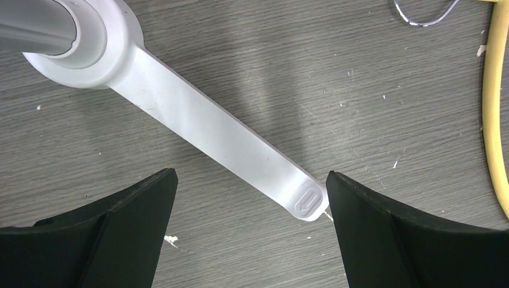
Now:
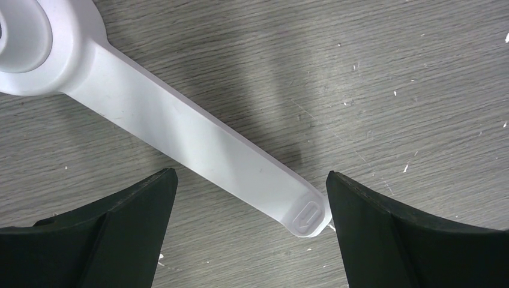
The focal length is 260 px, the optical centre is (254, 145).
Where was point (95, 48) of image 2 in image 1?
[137, 51]
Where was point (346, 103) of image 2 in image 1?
[342, 104]
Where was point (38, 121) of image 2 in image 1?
[81, 112]
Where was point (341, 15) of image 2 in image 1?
[337, 30]
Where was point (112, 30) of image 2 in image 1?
[148, 38]
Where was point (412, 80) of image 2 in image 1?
[399, 85]
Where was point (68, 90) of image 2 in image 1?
[113, 85]
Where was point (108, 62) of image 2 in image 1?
[147, 63]
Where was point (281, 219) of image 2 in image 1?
[284, 204]
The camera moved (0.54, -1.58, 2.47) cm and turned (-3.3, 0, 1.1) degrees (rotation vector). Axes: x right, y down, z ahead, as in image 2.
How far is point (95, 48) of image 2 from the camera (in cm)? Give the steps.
Same point in image 1: (137, 51)
Lens distortion: small
Without the rotation = (137, 51) rotated by (3.3, 0, -1.1) degrees = (132, 36)
Parallax in x = 132 - 95 = 37 px
Pixels from centre = 132 - 254 = -122 px
Depth = (focal length * move right - pixels from centre * move ahead) / parallax = (260 * 0.54 - (-122) * 2.47) / 37 = (140.4 - (-301.34)) / 37 = 441.74 / 37 = 11.9 cm
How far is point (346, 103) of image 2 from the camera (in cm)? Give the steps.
Same point in image 1: (342, 104)
Lens distortion: small
Without the rotation = (342, 104) rotated by (3.3, 0, -1.1) degrees = (342, 87)
Parallax in y = 87 - 103 = -16 px
Pixels from centre = 87 - 145 = -58 px
Depth = (focal length * move down - pixels from centre * move ahead) / parallax = (260 * (-1.58) - (-58) * 2.47) / (-16) = (-410.8 - (-143.26)) / (-16) = -267.54 / (-16) = 16.7 cm
